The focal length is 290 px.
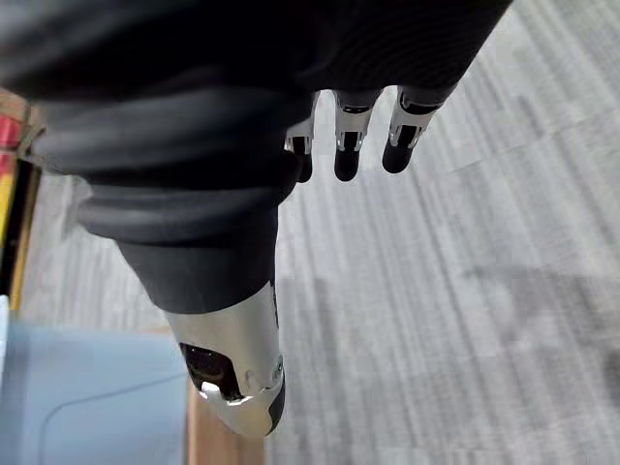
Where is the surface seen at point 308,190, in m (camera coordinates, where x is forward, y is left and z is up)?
(0.763, -0.018, 0.136)

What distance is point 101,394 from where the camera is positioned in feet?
1.495

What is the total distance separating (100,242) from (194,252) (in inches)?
68.69

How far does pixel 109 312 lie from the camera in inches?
50.19

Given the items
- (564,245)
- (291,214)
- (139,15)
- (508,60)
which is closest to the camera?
(139,15)

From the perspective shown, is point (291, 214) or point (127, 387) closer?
point (127, 387)

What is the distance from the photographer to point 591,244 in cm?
43.2

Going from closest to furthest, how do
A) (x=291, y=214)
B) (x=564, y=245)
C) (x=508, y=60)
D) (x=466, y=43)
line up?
(x=466, y=43), (x=564, y=245), (x=508, y=60), (x=291, y=214)

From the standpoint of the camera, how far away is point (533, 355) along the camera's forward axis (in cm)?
44.3

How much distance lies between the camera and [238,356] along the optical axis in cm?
9.0

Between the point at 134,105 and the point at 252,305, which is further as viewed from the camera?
the point at 252,305

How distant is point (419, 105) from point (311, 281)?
0.605 meters

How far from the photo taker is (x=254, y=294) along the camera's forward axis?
0.079 meters

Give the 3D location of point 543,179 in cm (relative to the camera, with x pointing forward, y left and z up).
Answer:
(48.2, -40.1, 10.4)

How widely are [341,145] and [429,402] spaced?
1.689 feet

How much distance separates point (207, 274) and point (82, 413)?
529mm

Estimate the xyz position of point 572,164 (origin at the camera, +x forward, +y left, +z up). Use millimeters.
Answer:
(464, -434, 125)

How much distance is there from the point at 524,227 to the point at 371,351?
1.142 ft

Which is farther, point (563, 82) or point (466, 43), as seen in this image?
point (563, 82)

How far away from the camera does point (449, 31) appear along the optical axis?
5.4 cm

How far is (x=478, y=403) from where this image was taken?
468mm

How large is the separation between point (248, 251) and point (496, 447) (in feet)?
1.908

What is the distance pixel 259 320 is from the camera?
0.088 meters
